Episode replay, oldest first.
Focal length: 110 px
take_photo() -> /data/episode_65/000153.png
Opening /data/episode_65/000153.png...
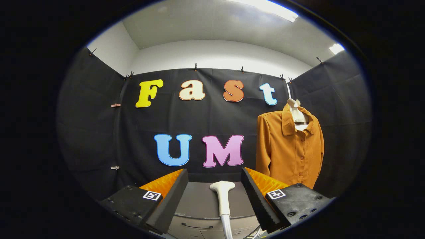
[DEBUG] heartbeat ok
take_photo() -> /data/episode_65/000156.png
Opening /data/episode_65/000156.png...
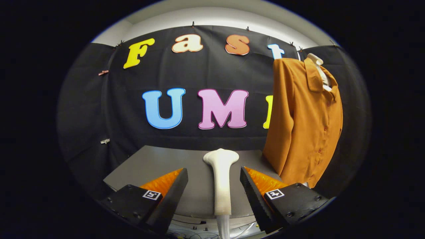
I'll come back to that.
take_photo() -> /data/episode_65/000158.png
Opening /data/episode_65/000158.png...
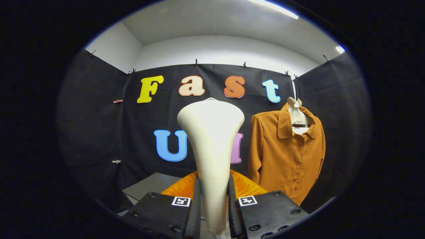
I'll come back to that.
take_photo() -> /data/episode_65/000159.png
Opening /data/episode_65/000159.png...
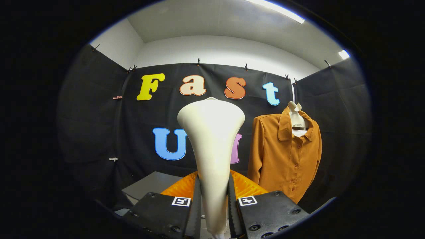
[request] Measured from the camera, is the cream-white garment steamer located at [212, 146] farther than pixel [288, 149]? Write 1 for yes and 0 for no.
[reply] 0
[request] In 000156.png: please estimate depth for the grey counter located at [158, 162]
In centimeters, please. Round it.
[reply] ~33 cm
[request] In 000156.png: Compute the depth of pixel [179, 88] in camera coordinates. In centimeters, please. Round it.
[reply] ~68 cm
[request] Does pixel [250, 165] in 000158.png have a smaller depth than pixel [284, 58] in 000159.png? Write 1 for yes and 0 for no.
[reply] 1
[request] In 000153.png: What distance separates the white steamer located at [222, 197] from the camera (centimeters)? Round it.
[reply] ~32 cm
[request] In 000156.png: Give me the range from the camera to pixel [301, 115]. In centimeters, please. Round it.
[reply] ~24 cm
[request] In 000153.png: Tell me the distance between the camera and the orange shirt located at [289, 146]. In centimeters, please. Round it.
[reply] ~38 cm
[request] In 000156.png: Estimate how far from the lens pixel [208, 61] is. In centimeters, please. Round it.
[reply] ~66 cm
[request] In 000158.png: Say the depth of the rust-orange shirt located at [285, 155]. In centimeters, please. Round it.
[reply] ~35 cm
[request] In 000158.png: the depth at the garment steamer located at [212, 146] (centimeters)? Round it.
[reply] ~11 cm
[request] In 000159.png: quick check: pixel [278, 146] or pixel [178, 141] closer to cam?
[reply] pixel [278, 146]
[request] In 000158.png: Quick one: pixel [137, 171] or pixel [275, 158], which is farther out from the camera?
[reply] pixel [137, 171]
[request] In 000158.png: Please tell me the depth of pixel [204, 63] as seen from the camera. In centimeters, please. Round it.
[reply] ~99 cm
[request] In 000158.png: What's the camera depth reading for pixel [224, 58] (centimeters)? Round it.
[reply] ~102 cm
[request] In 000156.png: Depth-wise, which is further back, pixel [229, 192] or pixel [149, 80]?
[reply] pixel [149, 80]
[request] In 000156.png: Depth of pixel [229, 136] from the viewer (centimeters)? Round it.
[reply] ~81 cm
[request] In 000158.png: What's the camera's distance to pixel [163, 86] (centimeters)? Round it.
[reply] ~91 cm
